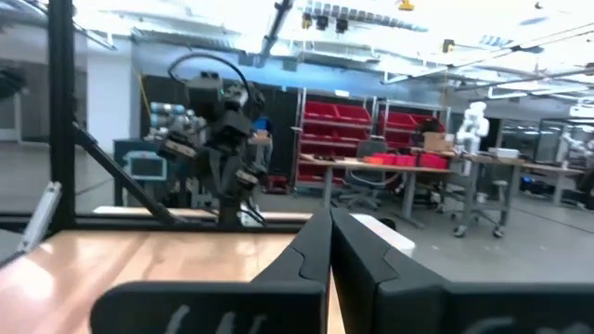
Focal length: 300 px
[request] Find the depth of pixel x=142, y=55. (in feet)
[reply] about 15.9 ft
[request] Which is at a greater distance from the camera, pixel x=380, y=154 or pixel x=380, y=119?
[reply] pixel x=380, y=119
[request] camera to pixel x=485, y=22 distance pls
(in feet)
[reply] about 13.8 ft
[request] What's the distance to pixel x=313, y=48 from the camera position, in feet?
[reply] about 16.0 ft
